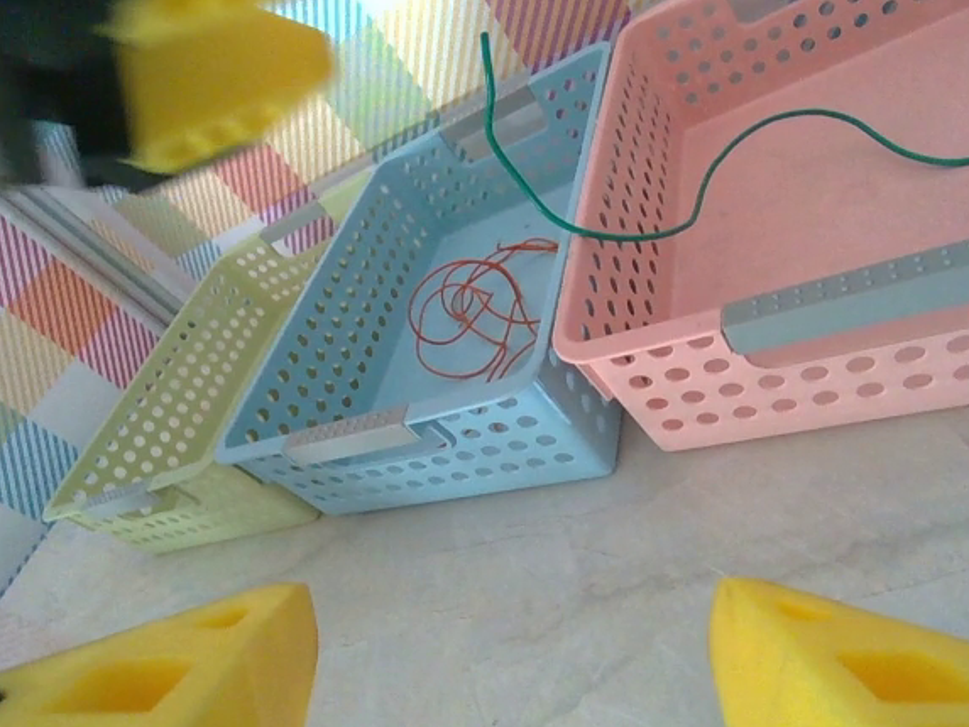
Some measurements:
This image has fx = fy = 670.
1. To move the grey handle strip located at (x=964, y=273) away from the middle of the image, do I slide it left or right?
Right
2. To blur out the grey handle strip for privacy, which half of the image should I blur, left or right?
Right
